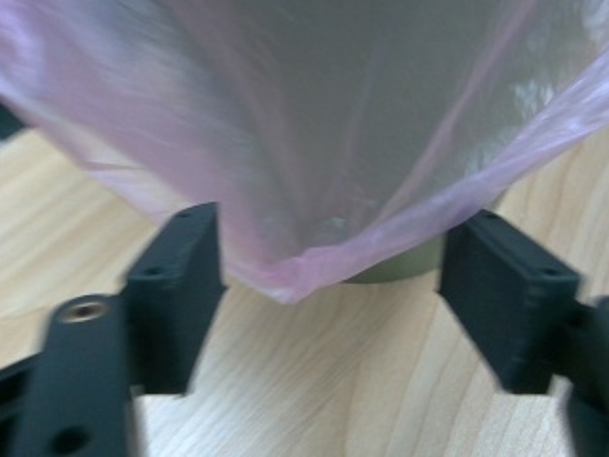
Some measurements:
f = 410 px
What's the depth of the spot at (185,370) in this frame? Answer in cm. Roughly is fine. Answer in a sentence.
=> The spot at (185,370) has a depth from the camera of 8 cm.
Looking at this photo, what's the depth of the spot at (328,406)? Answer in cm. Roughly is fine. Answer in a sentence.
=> Looking through the camera, the spot at (328,406) is about 18 cm away.
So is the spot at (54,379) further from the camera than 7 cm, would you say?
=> No
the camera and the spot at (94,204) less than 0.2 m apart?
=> No
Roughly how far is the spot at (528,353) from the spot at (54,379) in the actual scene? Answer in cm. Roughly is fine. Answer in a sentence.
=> A string stretched from the spot at (528,353) to the spot at (54,379) would measure 8 cm.
